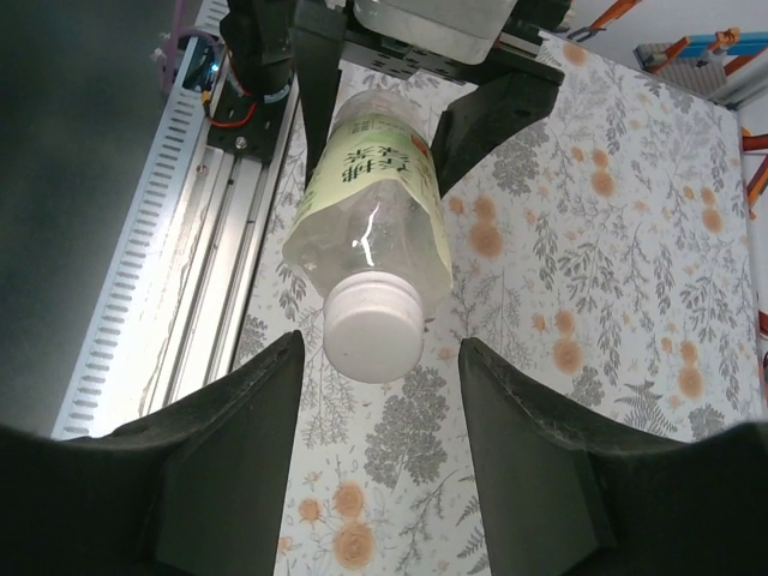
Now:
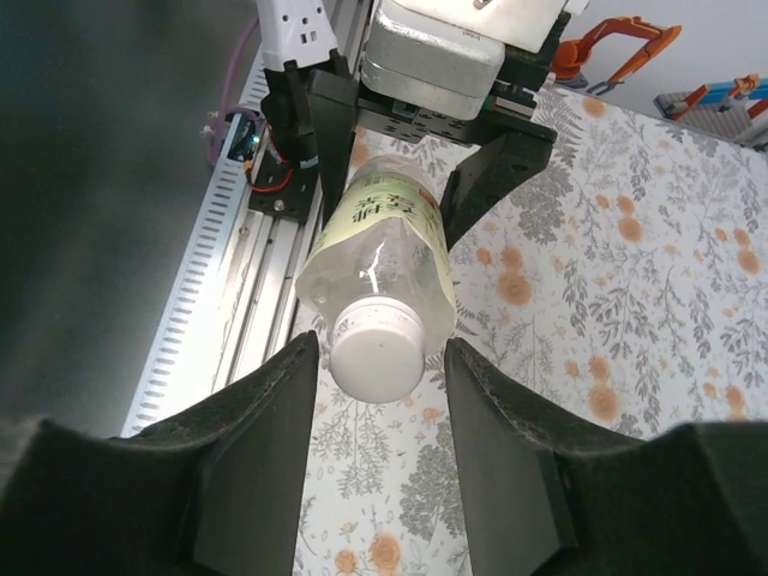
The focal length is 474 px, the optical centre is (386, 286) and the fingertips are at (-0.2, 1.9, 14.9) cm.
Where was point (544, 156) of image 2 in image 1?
[549, 101]
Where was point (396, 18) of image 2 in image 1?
out of view
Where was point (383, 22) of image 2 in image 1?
out of view
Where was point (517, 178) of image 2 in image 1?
[518, 123]
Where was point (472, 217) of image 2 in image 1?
[466, 164]
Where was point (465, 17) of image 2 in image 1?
out of view
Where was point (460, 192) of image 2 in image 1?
[453, 136]
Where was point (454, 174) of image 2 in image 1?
[446, 115]
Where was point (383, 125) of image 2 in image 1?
[370, 59]
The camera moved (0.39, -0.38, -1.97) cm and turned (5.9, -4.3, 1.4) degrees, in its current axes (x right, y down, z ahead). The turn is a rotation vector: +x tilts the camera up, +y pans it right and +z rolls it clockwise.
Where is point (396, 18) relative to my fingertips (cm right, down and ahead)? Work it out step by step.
Match in image 1: out of view, so can't triangulate
Depth ~ 13.8 cm
Right of the camera = (x - centre x) * depth / focal length = (396 - 386) * 13.8 / 474 = 0.3 cm
Down from the camera = (y - centre y) * depth / focal length = (18 - 286) * 13.8 / 474 = -7.8 cm
Offset = (right, down, depth) - fingertips = (0.3, -7.8, 13.8) - (-0.2, 1.9, 14.9) = (0.5, -9.7, -1.1) cm
Between the fingers? no
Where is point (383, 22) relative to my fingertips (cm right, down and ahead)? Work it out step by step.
Match in image 1: out of view, so can't triangulate
Depth ~ 13.7 cm
Right of the camera = (x - centre x) * depth / focal length = (383 - 386) * 13.7 / 474 = -0.1 cm
Down from the camera = (y - centre y) * depth / focal length = (22 - 286) * 13.7 / 474 = -7.6 cm
Offset = (right, down, depth) - fingertips = (-0.1, -7.6, 13.7) - (-0.2, 1.9, 14.9) = (0.1, -9.5, -1.2) cm
Between the fingers? no
